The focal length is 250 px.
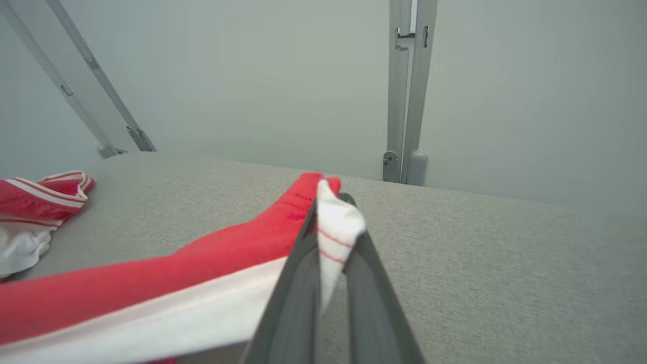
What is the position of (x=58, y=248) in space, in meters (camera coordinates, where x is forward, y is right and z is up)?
(0.323, -0.360, -0.093)

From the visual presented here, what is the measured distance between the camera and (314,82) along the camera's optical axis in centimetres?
57.0

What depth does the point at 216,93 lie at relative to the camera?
704 millimetres

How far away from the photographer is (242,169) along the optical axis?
0.429m

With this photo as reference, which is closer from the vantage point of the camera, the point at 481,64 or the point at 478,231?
the point at 478,231

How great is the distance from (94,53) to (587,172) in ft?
4.490

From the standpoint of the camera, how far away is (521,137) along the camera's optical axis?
1.579ft

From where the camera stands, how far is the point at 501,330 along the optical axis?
19.0 cm

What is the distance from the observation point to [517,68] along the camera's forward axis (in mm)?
414

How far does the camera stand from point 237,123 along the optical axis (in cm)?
75.1

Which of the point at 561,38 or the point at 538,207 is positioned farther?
the point at 561,38

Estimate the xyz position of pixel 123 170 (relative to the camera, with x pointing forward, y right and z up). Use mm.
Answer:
(478, -389, 20)

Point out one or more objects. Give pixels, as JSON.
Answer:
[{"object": "jersey", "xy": [35, 202]}, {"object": "white band", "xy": [335, 227]}]

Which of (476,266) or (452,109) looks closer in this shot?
(476,266)

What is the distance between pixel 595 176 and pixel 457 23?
0.408 metres

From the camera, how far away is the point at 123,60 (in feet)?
2.476

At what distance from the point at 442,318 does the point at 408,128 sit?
44.2 cm

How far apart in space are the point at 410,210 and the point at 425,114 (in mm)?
308
